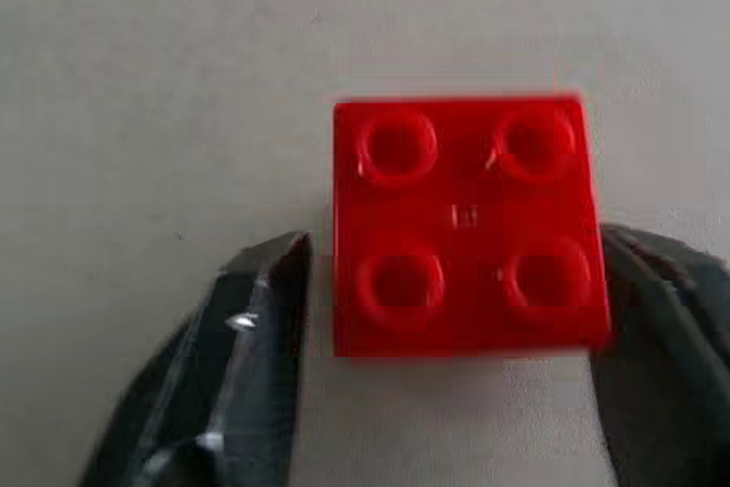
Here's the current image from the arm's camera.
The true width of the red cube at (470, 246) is 0.033 metres.
